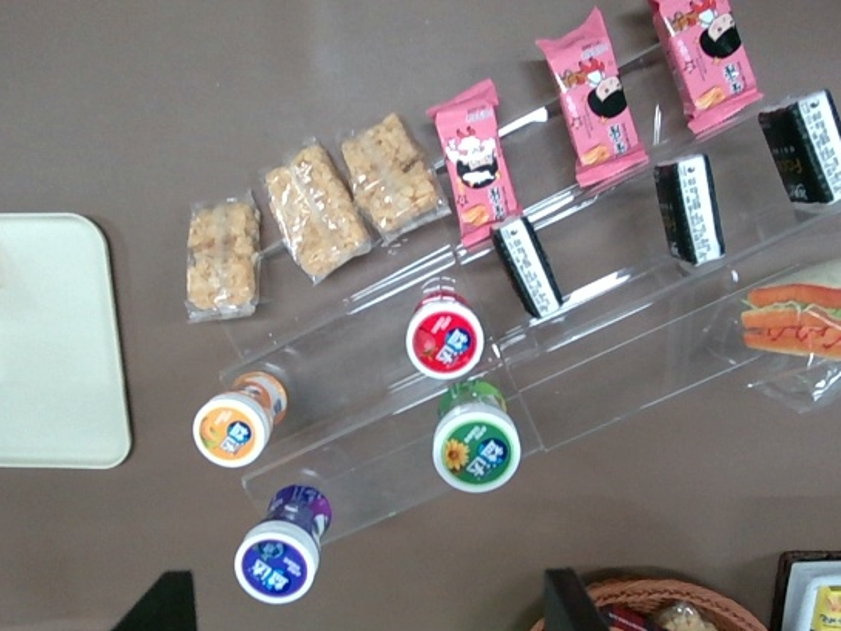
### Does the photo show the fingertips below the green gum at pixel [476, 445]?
Yes.

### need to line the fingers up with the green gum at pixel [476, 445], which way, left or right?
Right, as far as I can tell.

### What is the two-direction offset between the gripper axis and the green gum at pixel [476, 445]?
Move the gripper 0.048 metres to the right and 0.020 metres down.

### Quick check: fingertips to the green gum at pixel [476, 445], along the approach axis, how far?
The green gum at pixel [476, 445]: 0.215 metres.

